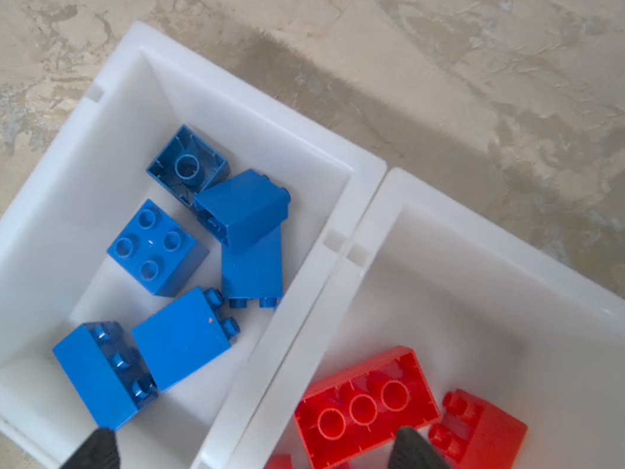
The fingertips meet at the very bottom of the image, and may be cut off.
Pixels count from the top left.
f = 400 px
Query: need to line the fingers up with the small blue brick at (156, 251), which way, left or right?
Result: Easy: left.
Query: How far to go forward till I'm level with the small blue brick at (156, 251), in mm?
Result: 105 millimetres ahead.
